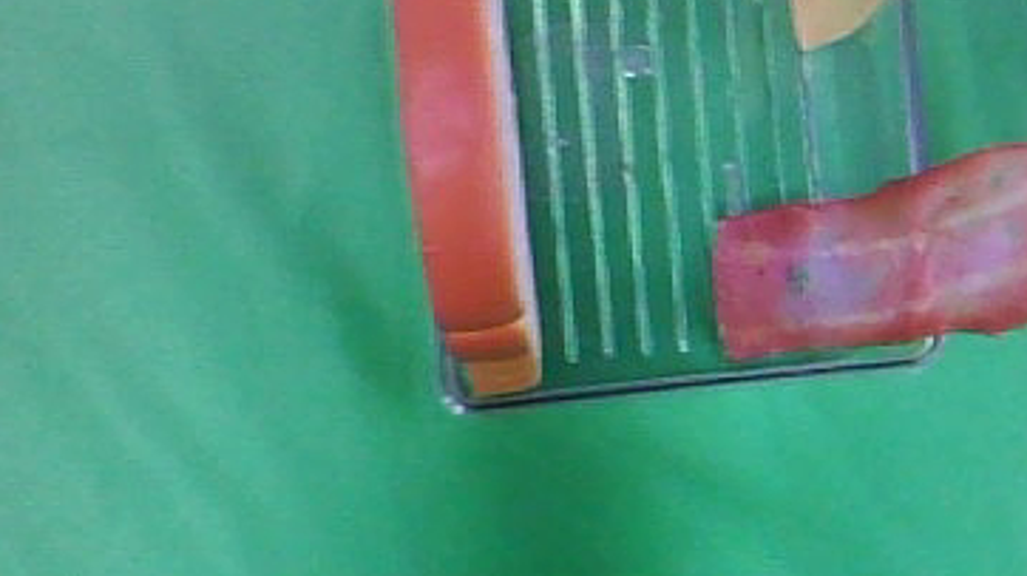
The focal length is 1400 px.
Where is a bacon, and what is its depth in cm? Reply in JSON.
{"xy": [957, 248], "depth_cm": 34.9}
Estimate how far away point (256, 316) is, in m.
0.389
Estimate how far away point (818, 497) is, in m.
0.407
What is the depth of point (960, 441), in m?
0.414
